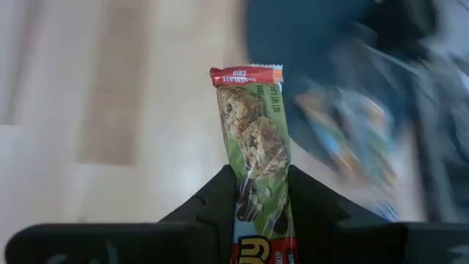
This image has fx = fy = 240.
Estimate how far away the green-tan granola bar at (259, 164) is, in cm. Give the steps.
Physical size ≈ 2.5 cm
Edge pixels: (232, 168), (290, 161)
Size in pixels = √((290 − 232)² + (168 − 161)²) = 58 px
Distance = focal length × physical size / size in pixels = 240 × 2.5 / 58 = 10.3 cm
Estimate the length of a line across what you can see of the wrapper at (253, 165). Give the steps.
Physical size ≈ 2.4 cm
Edge pixels: (232, 167), (290, 162)
Size in pixels = √((290 − 232)² + (167 − 162)²) = 58 px
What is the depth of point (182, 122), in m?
0.245
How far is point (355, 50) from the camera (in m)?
0.407
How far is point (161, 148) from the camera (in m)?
0.229
